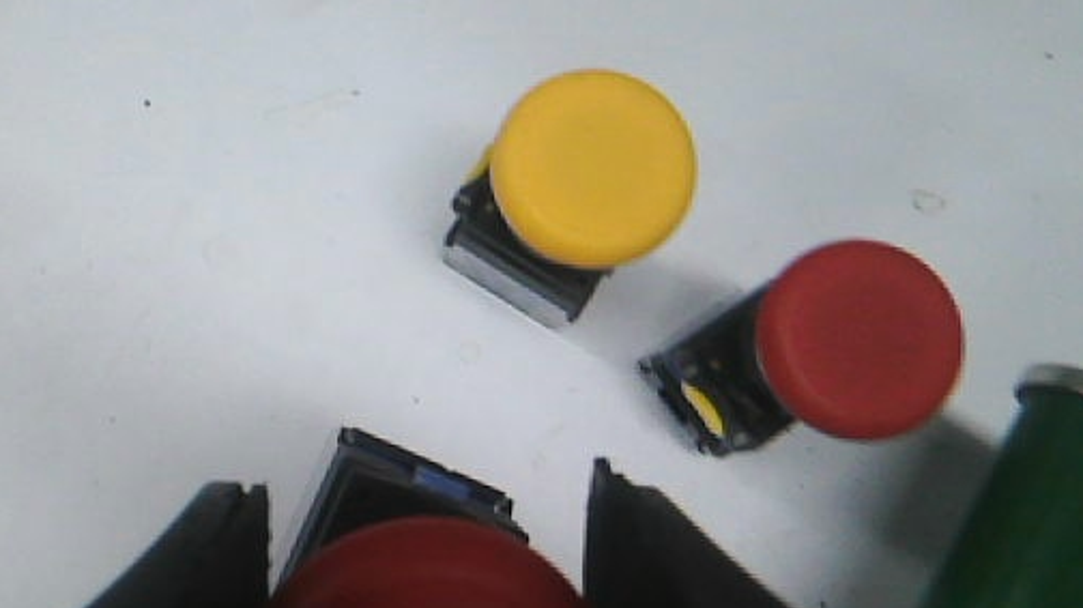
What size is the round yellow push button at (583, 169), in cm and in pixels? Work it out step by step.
Actual span ~ 3.8 cm
Edge pixels: (491, 169), (695, 169)
Apparent span = 695 - 491 = 204 px
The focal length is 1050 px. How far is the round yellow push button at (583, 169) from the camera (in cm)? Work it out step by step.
Distance = focal length * actual span / apparent span = 1050 * 3.8 / 204 = 19.6 cm
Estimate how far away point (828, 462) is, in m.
0.266
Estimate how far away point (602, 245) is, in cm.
19.2
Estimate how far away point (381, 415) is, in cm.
25.8
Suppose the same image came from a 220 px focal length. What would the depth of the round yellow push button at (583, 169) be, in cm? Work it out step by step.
Distance = focal length * actual span / apparent span = 220 * 3.8 / 204 = 4.1 cm
